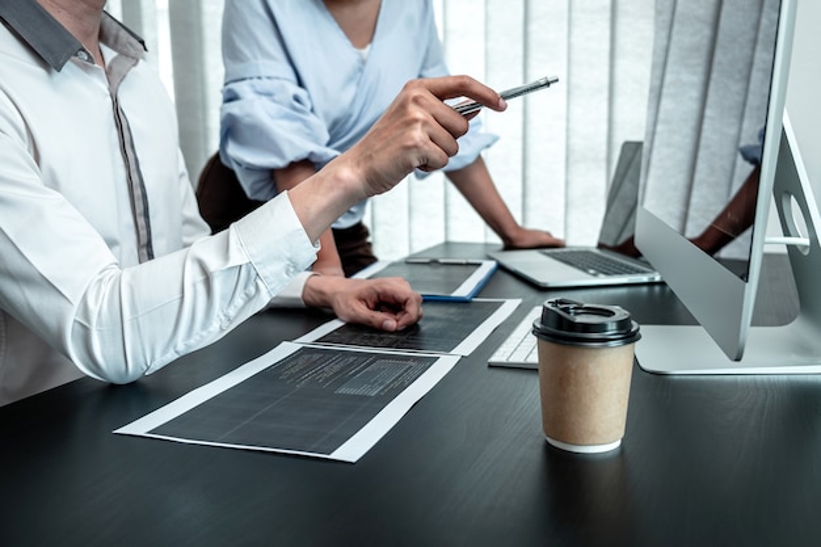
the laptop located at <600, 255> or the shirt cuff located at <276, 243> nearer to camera the shirt cuff
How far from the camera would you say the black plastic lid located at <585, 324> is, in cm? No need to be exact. roughly 110 cm
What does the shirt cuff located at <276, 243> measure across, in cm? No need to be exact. roughly 7 cm
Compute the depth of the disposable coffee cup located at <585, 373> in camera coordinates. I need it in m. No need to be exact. roughly 1.11 m
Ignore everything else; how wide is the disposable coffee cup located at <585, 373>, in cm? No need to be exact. roughly 9 cm
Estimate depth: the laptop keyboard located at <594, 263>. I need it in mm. roughly 1912 mm
